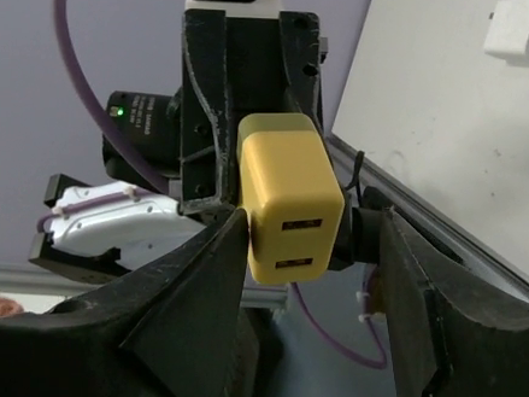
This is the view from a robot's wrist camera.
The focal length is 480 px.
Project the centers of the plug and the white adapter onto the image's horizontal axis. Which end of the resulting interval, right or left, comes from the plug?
left
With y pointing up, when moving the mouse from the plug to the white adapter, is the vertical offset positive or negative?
positive
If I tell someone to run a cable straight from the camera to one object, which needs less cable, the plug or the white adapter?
the plug
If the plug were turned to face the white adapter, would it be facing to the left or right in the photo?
right
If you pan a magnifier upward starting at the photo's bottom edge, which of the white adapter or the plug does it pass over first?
the plug
